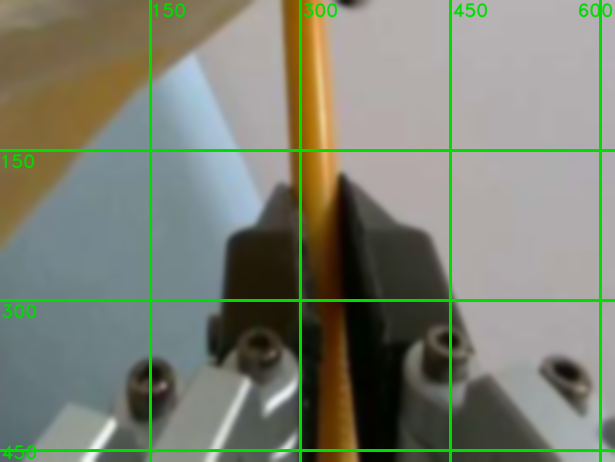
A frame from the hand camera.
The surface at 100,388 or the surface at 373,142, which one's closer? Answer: the surface at 100,388
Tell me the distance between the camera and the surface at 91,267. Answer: about 22.4 inches
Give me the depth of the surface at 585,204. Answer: about 25.2 inches
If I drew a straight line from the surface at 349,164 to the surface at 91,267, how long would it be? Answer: about 12.3 inches
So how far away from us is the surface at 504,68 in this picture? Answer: about 25.5 inches
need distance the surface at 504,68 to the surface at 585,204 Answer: about 5.8 inches
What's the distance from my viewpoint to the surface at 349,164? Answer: about 26.5 inches
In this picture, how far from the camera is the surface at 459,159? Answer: about 26.2 inches
